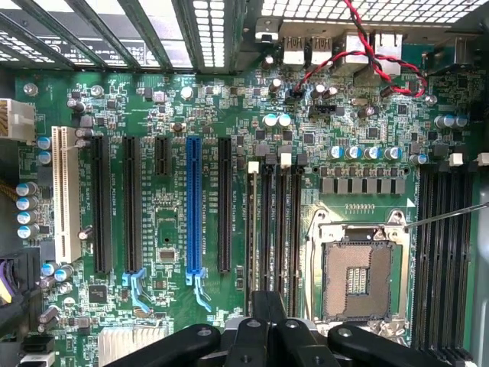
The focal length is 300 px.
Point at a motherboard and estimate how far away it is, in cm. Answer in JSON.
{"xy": [184, 194], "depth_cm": 20.9}
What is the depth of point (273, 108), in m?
0.209
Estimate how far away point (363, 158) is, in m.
0.215
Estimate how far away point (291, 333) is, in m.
0.093
